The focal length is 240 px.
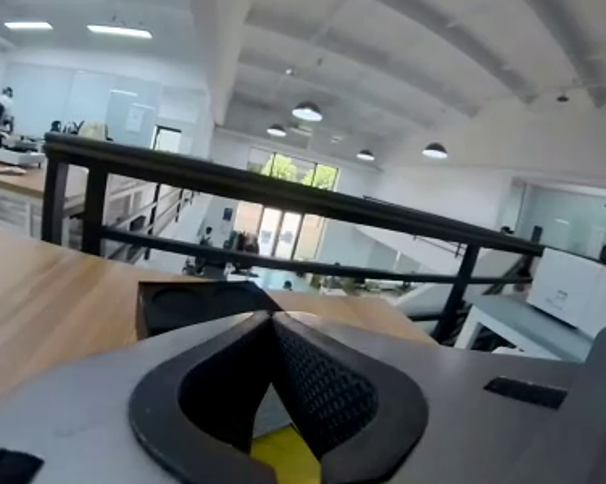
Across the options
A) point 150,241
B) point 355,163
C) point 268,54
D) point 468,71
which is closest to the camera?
point 150,241

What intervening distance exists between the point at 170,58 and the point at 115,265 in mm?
5037

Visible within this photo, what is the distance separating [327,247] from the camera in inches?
221.90

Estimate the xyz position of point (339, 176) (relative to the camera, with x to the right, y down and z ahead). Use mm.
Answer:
(943, -1623, 6029)

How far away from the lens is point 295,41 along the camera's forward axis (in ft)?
11.172

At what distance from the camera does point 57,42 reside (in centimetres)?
232.8

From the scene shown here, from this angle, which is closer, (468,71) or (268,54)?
(468,71)

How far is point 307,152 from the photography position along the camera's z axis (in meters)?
5.782

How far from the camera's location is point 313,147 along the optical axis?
225.52 inches

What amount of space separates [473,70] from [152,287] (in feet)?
17.391

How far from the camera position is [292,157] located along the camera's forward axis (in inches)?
224.87

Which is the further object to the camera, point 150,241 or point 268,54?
point 268,54

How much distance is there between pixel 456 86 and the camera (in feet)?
13.051

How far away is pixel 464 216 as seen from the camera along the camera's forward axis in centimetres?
501.9

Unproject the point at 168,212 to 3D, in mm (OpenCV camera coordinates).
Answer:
(-1356, -269, 2220)

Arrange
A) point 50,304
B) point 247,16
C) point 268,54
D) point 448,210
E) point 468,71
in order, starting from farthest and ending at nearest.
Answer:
point 448,210 → point 268,54 → point 468,71 → point 247,16 → point 50,304

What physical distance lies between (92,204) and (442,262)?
224.85 inches

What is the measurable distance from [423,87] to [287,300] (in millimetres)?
5311

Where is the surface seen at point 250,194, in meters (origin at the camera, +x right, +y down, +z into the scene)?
(-0.131, -0.118, 0.595)

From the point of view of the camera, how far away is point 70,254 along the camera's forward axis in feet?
1.288

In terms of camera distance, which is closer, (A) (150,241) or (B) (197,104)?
(A) (150,241)

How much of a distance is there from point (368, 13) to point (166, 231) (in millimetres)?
3957

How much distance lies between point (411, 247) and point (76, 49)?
8397 mm
